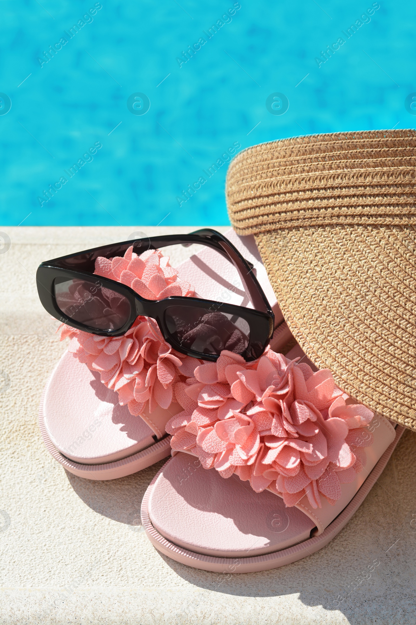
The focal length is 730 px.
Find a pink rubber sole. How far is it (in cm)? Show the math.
Position in the image: (270, 557)
Endpoints: (165, 555), (380, 474)
Size in the image = √((380 − 165)² + (555 − 474)²) = 230 px
Actual size ≈ 13.0 cm
Depth = focal length × actual size ÷ size in the image = 730 × 13.0 ÷ 230 = 41.3 cm
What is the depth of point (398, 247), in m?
0.41
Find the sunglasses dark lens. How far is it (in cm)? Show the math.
Position in the image: (207, 330)
Endpoints: (164, 320), (249, 339)
Size in the image = √((249 − 164)² + (339 − 320)²) = 87 px
Actual size ≈ 5.1 cm
Depth = focal length × actual size ÷ size in the image = 730 × 5.1 ÷ 87 = 42.8 cm
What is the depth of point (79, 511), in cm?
44.7
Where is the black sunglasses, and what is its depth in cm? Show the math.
Position in the image: (169, 312)
Endpoints: (36, 280), (274, 322)
Size in the image = √((274 − 36)² + (322 − 280)²) = 242 px
Actual size ≈ 14.7 cm
Depth = focal length × actual size ÷ size in the image = 730 × 14.7 ÷ 242 = 44.3 cm
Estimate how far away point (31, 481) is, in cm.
46.4
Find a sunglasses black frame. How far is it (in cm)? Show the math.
Position in the image: (160, 307)
Endpoints: (36, 273), (270, 307)
Size in the image = √((270 − 36)² + (307 − 273)²) = 236 px
Actual size ≈ 14.6 cm
Depth = focal length × actual size ÷ size in the image = 730 × 14.6 ÷ 236 = 45.2 cm
